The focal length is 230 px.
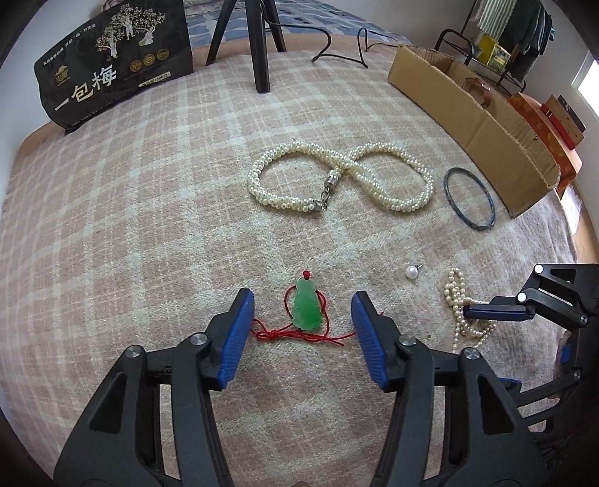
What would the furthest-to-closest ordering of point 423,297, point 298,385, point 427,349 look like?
point 423,297 → point 298,385 → point 427,349

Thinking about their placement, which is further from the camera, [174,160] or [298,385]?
[174,160]

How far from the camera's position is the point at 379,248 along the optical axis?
5.80 inches

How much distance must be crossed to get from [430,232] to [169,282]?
187 mm

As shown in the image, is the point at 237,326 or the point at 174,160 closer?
the point at 237,326

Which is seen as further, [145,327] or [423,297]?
[423,297]

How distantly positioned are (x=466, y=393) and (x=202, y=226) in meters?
0.162

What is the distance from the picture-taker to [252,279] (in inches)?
5.21

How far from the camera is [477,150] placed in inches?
7.38

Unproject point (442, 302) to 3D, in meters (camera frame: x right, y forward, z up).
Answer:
(0.100, 0.135, -0.046)

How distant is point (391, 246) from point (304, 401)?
0.113m

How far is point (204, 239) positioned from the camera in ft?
0.458

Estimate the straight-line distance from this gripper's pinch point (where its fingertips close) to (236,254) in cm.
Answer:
4.6

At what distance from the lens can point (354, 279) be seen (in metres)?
0.138

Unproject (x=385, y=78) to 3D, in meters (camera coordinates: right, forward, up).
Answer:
(0.123, 0.261, 0.228)

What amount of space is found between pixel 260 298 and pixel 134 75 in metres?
0.318

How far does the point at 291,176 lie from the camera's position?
6.52 inches

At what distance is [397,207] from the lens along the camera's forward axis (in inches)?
6.18

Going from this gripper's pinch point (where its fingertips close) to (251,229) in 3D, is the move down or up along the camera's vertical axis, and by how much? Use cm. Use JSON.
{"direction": "up", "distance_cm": 3.9}

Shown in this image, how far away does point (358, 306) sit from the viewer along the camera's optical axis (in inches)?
4.07

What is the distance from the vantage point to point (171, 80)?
0.224 meters

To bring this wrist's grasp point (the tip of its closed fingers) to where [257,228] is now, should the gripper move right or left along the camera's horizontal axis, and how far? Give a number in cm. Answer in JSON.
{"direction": "left", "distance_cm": 2.7}

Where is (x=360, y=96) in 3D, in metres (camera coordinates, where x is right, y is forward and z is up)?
(0.070, 0.226, 0.162)

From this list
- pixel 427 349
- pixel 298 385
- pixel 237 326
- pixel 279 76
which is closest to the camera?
pixel 427 349

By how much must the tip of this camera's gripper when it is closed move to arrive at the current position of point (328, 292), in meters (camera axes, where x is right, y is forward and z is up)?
(0.017, 0.003, 0.002)

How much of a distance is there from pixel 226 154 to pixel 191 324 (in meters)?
0.128

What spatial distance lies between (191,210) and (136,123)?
0.510 feet
